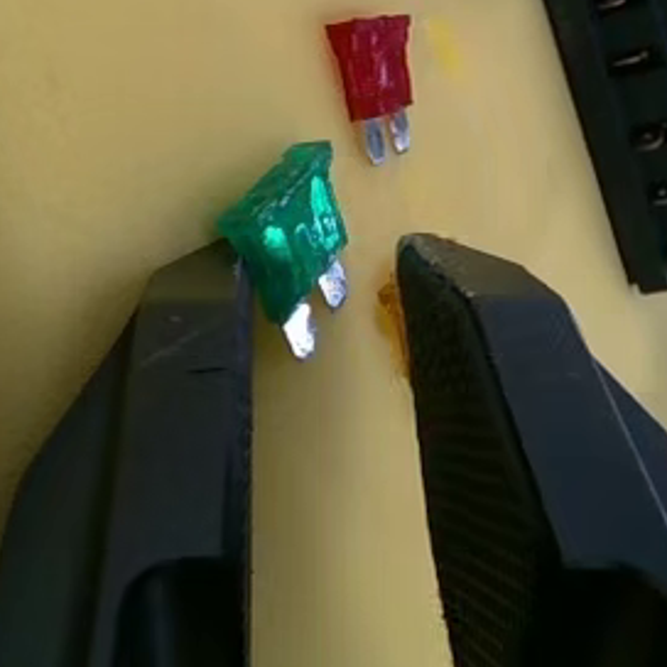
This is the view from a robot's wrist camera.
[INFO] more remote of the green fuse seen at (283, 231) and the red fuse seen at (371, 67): red fuse
